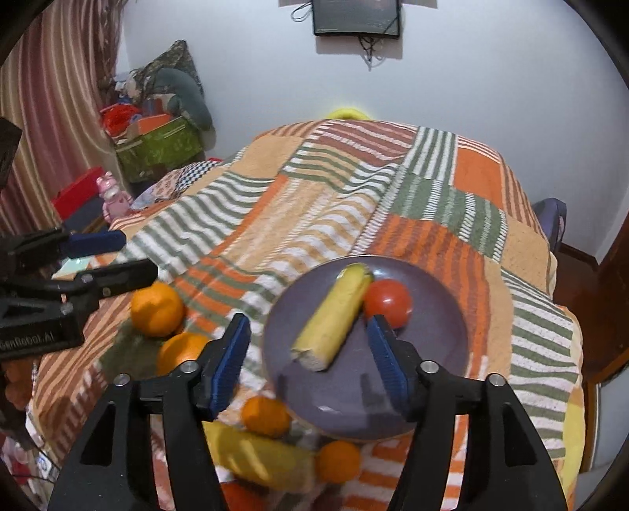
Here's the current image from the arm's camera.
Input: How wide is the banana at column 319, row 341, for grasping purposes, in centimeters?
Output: 3.4
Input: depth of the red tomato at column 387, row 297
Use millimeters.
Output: 200
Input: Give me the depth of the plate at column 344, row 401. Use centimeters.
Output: 17.4
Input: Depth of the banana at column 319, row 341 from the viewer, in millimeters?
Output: 187
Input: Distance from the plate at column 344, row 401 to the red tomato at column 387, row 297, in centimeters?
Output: 9.6
